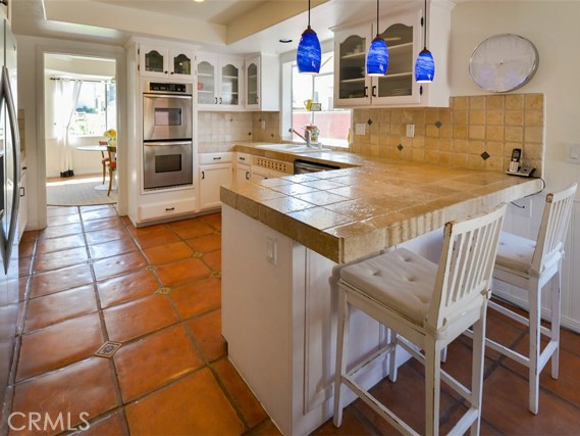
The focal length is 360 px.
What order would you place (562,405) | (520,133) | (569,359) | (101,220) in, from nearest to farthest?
(562,405) → (569,359) → (520,133) → (101,220)

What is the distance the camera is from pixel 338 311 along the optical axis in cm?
150

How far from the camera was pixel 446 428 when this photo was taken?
1570 mm

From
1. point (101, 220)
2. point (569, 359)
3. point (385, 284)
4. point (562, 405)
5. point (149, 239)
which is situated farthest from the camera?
point (101, 220)

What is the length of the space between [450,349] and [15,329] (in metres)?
2.59

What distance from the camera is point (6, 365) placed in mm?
1643

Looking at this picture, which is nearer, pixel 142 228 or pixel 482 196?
pixel 482 196

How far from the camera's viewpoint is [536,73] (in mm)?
2290

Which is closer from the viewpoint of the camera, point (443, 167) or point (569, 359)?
point (569, 359)

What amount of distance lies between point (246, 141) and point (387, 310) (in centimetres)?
454

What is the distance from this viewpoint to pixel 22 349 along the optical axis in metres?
2.02

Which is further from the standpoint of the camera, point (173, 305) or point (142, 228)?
point (142, 228)

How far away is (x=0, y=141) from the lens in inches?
56.8

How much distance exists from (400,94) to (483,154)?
776mm

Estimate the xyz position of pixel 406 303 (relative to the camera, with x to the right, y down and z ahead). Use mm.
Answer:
(402, 297, 1258)

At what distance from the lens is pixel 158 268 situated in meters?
3.20

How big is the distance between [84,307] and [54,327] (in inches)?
10.1

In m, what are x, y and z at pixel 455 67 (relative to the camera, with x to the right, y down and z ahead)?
(1.24, -1.12, 2.73)

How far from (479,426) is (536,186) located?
4.96 ft

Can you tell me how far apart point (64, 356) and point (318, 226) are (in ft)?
5.64

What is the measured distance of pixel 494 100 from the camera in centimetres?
251

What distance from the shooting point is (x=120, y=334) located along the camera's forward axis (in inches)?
86.8

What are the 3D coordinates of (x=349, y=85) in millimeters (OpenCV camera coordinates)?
(538, -1209, 3306)
